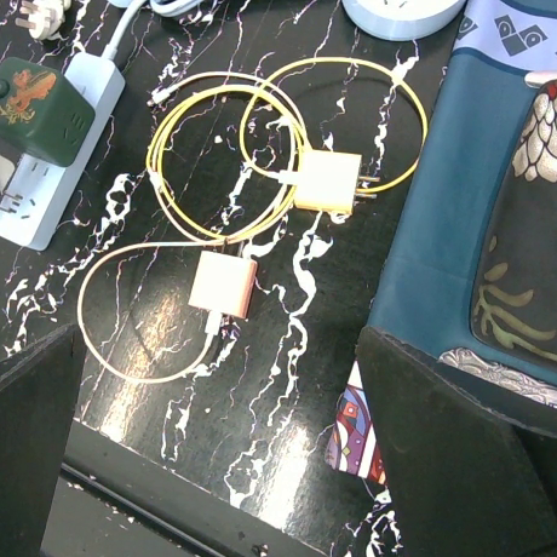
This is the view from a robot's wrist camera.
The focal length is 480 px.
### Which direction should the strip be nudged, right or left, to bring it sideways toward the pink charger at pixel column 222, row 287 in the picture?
Right.

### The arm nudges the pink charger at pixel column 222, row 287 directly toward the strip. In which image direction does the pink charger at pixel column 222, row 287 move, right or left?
Left.

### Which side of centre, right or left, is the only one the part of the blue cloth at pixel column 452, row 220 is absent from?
Left.

